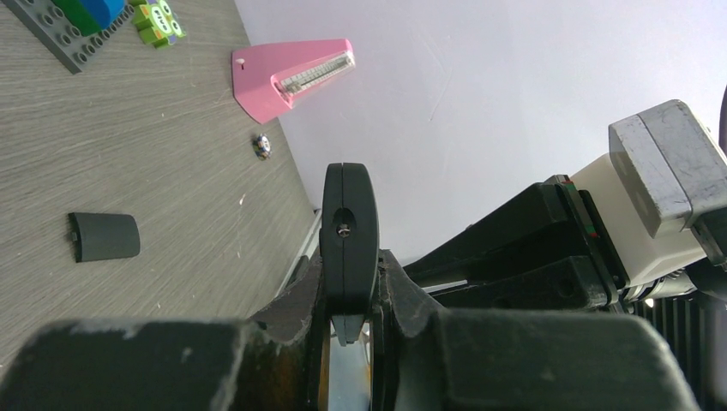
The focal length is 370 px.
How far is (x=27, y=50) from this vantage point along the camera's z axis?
27.8 cm

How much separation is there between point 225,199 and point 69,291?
9.69 inches

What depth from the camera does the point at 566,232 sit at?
17.5cm

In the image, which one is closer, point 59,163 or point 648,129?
point 648,129

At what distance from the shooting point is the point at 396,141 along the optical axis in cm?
82.0

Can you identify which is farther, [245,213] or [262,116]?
[262,116]

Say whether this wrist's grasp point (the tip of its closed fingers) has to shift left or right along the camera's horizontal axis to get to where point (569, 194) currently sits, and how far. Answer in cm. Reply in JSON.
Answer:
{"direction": "right", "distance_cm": 10.3}

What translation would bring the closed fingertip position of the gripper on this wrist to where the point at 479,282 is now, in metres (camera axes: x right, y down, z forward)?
(0.071, 0.026, 0.067)

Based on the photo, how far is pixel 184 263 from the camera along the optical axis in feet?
1.270

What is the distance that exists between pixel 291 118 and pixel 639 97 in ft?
2.397

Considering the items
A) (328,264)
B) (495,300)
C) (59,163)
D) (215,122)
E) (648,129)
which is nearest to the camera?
(328,264)

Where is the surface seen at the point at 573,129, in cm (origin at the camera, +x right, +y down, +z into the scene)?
(45.1, -16.5, 78.8)

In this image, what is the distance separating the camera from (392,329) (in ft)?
0.215

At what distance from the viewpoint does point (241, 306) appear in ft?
1.540

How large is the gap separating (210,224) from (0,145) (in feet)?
0.725

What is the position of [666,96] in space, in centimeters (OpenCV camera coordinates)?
(62.3, -22.7, 75.3)

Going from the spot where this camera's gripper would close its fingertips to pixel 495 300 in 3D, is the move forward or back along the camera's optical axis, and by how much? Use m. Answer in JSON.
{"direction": "forward", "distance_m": 0.036}

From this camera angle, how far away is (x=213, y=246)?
443 mm

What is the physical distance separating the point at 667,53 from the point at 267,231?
0.842 meters

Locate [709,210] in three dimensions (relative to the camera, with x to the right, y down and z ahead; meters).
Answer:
(0.112, 0.001, 0.119)

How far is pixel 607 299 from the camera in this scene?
0.519 ft

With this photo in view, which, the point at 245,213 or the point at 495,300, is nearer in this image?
the point at 495,300

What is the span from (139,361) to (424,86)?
0.805 meters

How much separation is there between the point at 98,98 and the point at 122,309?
0.625ft

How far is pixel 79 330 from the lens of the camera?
0.108ft

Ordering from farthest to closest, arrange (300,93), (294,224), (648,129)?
(294,224), (300,93), (648,129)

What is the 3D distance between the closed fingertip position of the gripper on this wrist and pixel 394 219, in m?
0.741
